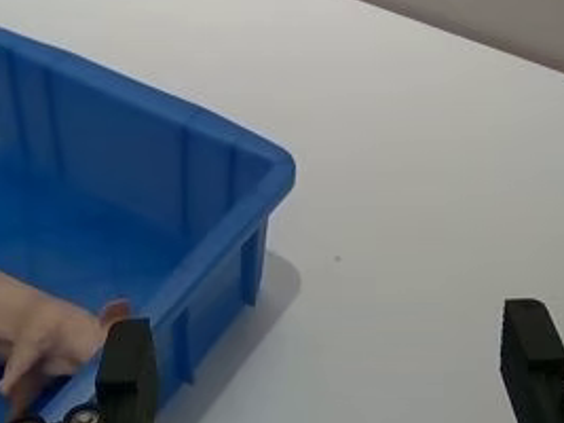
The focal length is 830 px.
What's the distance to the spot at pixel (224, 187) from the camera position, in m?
0.35 metres.
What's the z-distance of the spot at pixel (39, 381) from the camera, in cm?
32 centimetres.
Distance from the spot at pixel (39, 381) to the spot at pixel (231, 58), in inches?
10 inches.
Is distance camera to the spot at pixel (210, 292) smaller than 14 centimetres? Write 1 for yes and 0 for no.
0
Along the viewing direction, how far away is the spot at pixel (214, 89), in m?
0.48 metres.
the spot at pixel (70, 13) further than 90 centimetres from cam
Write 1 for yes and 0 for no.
0
